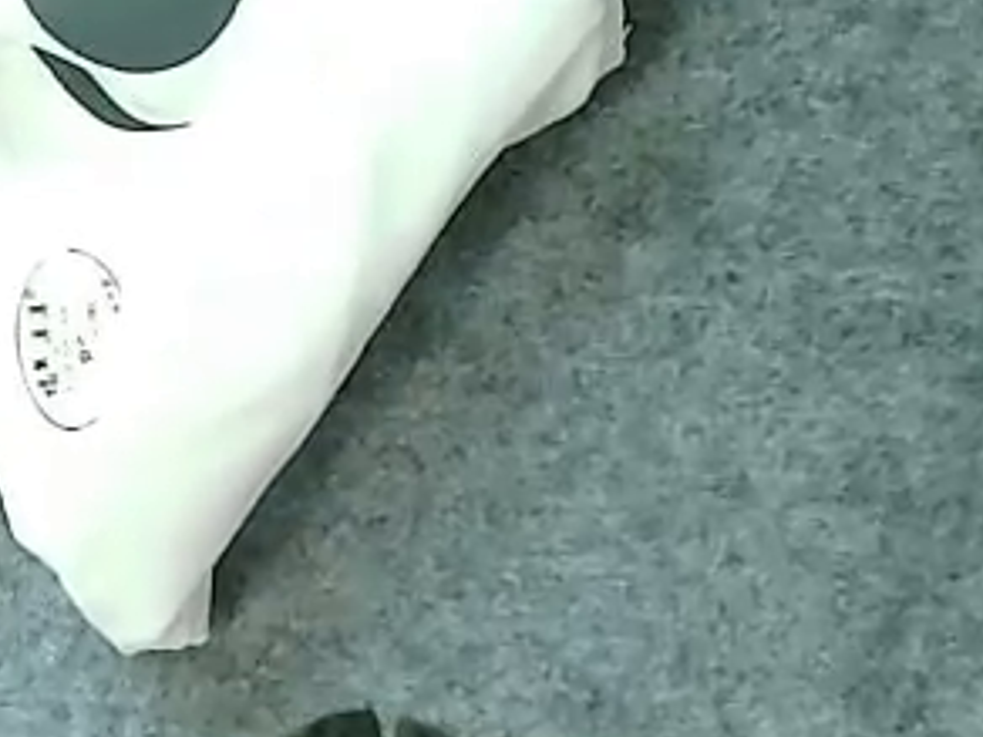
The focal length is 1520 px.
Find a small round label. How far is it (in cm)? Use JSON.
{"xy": [72, 294], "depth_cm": 22.0}
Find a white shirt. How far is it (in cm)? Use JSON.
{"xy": [153, 1], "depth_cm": 21.2}
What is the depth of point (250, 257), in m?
0.21
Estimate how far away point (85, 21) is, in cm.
21.5
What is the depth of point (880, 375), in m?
0.21
